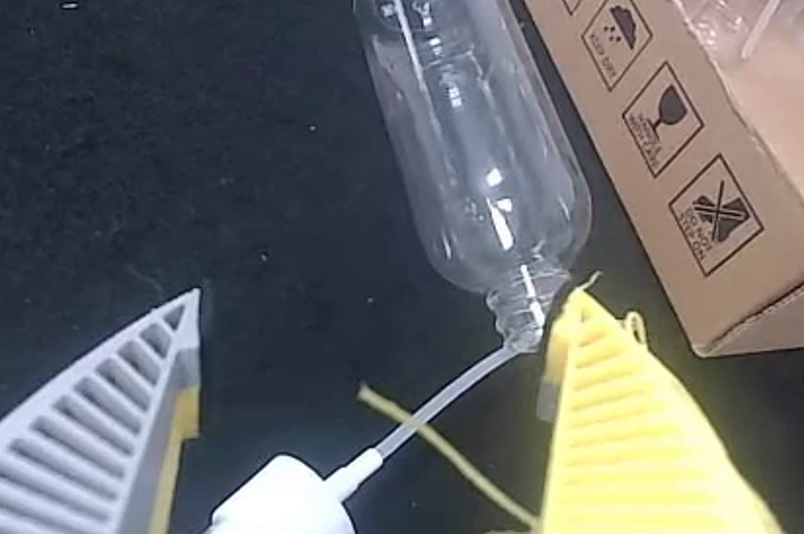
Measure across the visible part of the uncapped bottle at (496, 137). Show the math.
Physical span ≈ 4.2 cm
Edge pixels: (401, 174), (557, 114)
Apparent span = √((557 − 401)² + (174 − 114)²) = 167 px
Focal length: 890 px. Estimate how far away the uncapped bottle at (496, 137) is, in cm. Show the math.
Depth = focal length × physical span ÷ apparent span = 890 × 4.2 ÷ 167 = 22.4 cm
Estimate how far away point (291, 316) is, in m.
0.203
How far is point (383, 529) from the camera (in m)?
0.179
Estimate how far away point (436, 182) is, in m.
0.218
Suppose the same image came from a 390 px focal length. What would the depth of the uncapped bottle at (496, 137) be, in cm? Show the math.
Depth = focal length × physical span ÷ apparent span = 390 × 4.2 ÷ 167 = 9.8 cm
